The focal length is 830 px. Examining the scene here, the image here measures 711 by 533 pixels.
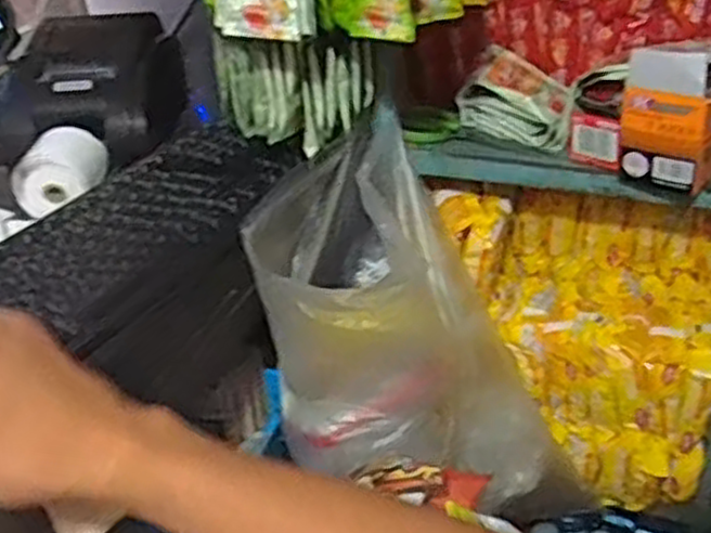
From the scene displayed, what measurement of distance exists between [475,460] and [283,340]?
0.239 m

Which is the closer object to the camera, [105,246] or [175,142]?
[105,246]

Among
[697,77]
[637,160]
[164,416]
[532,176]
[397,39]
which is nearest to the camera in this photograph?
[164,416]

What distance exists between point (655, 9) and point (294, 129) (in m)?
0.330

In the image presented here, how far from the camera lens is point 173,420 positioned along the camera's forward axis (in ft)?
1.314

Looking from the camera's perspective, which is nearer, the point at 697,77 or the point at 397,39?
the point at 397,39

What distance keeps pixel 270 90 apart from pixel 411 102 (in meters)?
0.226

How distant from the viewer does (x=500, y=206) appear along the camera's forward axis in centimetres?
79.1

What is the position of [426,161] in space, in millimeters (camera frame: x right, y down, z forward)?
(66, -98, 770)

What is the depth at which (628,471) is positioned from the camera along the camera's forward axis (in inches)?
33.22

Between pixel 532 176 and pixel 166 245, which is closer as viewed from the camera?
pixel 166 245

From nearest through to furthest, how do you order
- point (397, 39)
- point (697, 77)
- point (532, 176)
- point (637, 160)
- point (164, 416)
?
point (164, 416), point (397, 39), point (697, 77), point (637, 160), point (532, 176)

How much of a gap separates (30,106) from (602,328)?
566 mm

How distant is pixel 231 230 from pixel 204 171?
0.076 meters

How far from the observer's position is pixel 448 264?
77.2 centimetres

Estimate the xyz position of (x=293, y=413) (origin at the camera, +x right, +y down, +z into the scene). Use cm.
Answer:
(-5.0, 11.9, 68.0)

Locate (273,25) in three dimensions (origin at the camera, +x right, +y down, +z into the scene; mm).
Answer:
(-56, -164, 563)

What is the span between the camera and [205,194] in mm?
658

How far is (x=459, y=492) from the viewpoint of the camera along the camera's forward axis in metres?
0.571

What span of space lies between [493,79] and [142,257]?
0.361 metres

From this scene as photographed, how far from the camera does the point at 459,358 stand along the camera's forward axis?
0.748 meters

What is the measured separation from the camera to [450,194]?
818mm

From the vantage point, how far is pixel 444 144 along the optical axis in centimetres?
77.6
